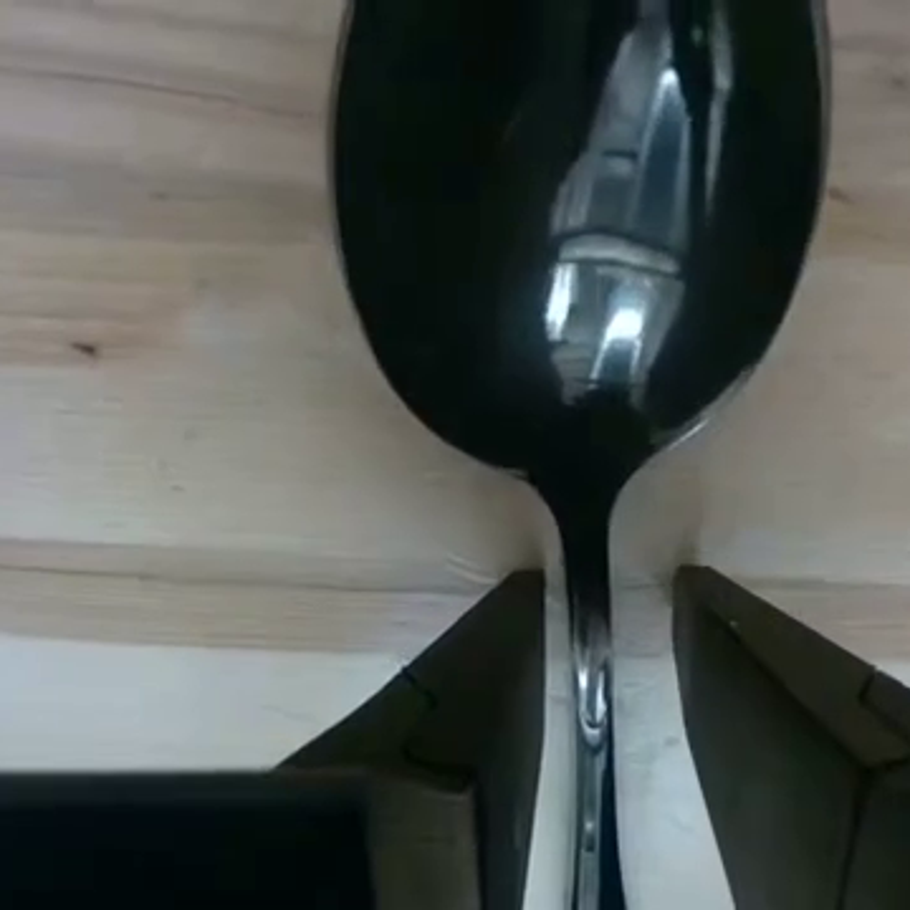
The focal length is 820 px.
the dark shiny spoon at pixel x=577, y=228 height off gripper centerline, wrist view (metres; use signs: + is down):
-0.049
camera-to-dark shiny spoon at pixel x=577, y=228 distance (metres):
0.086
